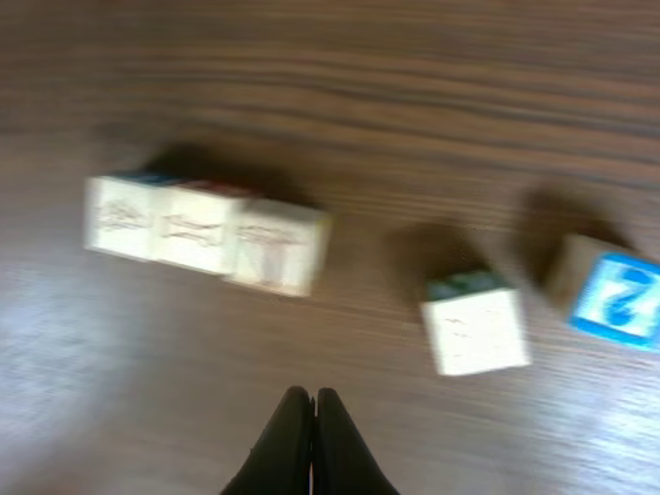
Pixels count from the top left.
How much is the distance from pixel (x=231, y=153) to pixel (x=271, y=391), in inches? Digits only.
4.5

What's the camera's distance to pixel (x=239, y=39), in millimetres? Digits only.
182

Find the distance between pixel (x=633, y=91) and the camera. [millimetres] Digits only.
168

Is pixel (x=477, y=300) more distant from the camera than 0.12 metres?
Yes

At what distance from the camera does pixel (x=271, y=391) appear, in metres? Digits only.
0.216

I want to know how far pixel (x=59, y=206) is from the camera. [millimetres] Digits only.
210

